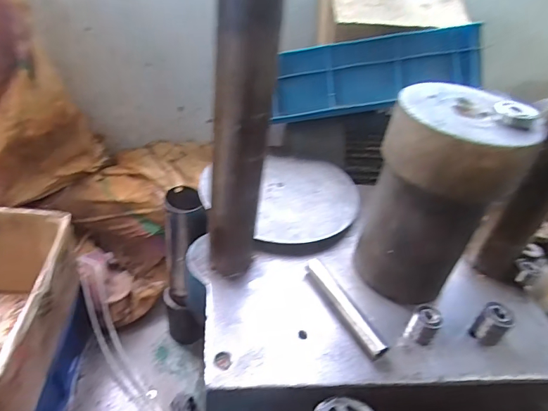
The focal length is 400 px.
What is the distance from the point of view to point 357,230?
0.64 metres

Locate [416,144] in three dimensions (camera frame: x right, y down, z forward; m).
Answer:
(0.147, -0.063, 0.422)

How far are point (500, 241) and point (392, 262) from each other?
192 mm

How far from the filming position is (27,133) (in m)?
0.81

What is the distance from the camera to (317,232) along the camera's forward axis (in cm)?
61.7

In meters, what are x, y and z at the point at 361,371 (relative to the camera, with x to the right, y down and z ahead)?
(0.100, 0.190, 0.465)

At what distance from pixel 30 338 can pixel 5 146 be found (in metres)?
0.50

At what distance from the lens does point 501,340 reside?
527mm

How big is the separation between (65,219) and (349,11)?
59.9 cm

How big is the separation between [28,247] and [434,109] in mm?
620

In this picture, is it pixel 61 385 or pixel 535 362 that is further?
pixel 61 385

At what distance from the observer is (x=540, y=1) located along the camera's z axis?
1.02 m

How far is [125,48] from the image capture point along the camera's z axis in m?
0.99

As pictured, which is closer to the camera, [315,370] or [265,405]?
[315,370]

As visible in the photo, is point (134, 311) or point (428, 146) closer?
point (428, 146)

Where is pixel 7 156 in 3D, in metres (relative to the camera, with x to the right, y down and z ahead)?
(-0.561, -0.103, 0.827)

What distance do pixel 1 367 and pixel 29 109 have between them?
1.890 ft

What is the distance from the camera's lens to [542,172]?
527 mm

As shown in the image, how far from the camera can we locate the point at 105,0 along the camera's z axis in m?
0.92

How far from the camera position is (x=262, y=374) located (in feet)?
1.47

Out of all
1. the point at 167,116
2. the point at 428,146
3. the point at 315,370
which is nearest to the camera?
the point at 428,146

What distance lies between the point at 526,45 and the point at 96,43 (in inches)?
43.09

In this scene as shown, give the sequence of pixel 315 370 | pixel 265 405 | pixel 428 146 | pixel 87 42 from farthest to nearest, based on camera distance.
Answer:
pixel 87 42
pixel 265 405
pixel 315 370
pixel 428 146
